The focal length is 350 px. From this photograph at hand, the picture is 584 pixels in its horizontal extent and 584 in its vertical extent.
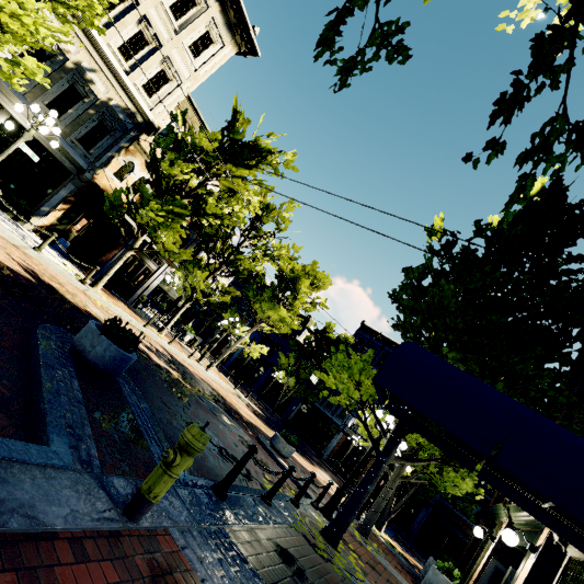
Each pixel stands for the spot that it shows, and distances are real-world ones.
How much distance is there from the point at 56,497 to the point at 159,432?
9.97ft

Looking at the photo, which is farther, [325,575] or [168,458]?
[325,575]

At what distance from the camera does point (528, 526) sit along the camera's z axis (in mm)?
9740

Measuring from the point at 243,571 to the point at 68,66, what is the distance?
1683 cm

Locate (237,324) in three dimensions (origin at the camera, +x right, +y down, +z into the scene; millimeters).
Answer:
(-3480, 2034, 21706)

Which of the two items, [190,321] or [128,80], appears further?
[190,321]

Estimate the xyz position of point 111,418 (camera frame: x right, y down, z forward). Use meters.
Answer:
(-2.50, 1.73, 4.69)

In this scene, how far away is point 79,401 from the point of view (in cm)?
430

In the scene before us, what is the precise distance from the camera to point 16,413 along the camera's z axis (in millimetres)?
3367

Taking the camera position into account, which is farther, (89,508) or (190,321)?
(190,321)

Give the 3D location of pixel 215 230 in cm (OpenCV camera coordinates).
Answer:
(-421, -334, 1875)

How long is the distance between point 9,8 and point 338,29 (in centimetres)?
895

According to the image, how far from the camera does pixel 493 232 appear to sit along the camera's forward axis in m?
8.05

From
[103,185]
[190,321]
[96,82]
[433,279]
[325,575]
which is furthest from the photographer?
[190,321]

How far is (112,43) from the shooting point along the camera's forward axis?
44.8ft

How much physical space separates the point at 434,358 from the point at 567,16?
198 inches

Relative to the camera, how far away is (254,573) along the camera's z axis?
405 cm

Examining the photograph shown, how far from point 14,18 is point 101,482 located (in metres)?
10.8

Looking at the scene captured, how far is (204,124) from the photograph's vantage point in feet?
59.6

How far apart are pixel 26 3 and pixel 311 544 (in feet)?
46.8

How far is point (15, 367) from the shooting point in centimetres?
411

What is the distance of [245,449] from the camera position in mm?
10557

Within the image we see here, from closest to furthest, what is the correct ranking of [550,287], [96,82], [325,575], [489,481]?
[325,575] < [489,481] < [550,287] < [96,82]
